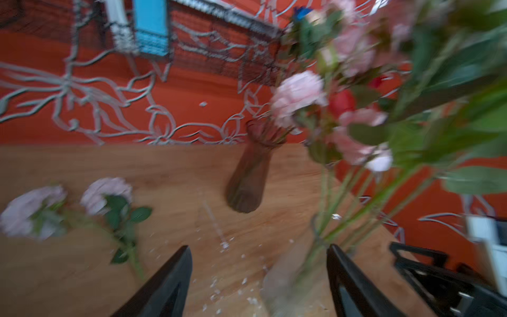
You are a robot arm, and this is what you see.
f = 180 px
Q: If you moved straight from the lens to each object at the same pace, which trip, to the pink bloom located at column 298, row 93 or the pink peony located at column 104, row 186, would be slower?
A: the pink peony
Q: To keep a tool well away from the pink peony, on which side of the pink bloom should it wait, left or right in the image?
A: right
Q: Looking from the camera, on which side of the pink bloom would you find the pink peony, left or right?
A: left
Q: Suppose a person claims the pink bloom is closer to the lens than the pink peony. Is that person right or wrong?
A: right
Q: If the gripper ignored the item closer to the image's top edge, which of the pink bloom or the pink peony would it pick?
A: the pink peony
